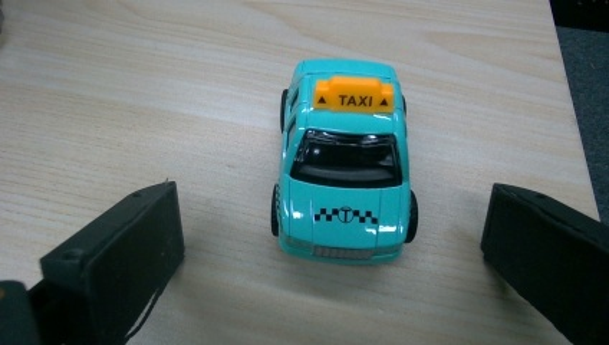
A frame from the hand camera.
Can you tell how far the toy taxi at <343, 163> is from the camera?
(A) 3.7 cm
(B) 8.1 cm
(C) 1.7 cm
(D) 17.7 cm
B
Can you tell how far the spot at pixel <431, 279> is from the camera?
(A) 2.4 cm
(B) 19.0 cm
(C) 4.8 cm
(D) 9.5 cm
D
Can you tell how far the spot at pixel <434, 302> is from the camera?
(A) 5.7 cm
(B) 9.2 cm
B
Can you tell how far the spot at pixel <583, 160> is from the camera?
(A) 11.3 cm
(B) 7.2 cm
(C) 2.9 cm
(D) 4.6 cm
A
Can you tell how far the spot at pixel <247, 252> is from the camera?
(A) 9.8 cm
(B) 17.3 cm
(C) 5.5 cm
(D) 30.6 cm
A
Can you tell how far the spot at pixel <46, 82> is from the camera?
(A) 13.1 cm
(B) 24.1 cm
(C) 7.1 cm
A
